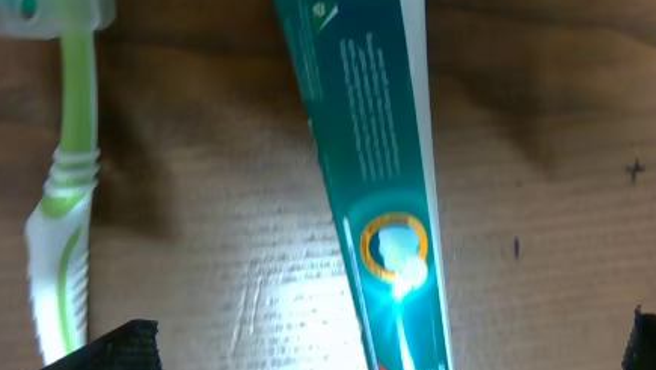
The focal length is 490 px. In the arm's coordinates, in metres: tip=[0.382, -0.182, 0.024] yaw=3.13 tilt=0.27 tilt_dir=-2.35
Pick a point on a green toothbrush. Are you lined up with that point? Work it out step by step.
Green toothbrush: at (70, 185)
Spot straight below the gripper: (368, 309)
Error right in the image ≈ -0.059 m
Error up in the image ≈ 0.028 m
Image right, in the arm's axes = (cos(yaw), sin(yaw)) = (cos(3.13), sin(3.13)) = (-1.000, 0.012)
Image up, in the arm's axes = (-sin(yaw), cos(yaw)) = (-0.012, -1.000)
Move = error right × image right + error up × image up = -0.059 × (-1.000, 0.012) + 0.028 × (-0.012, -1.000) = (0.059, -0.029) m
Target = tip + move = (0.382, -0.182) + (0.059, -0.029) = (0.441, -0.211) m
Length of the move = √(0.059² + (-0.029)²) = 0.066 m
Lined up (within 0.02 m)? 0.066 ≥ 0.02, so no
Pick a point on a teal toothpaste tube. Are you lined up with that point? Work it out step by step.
Teal toothpaste tube: at (373, 156)
Spot straight below the gripper: (368, 309)
Error right in the image ≈ 0.002 m
Error up in the image ≈ 0.034 m
Image right, in the arm's axes = (cos(yaw), sin(yaw)) = (cos(3.13), sin(3.13)) = (-1.000, 0.012)
Image up, in the arm's axes = (-sin(yaw), cos(yaw)) = (-0.012, -1.000)
Move = error right × image right + error up × image up = 0.002 × (-1.000, 0.012) + 0.034 × (-0.012, -1.000) = (-0.002, -0.034) m
Target = tip + move = (0.382, -0.182) + (-0.002, -0.034) = (0.380, -0.216) m
Length of the move = √((-0.002)² + (-0.034)²) = 0.034 m
Lined up (within 0.02 m)? 0.034 ≥ 0.02, so no
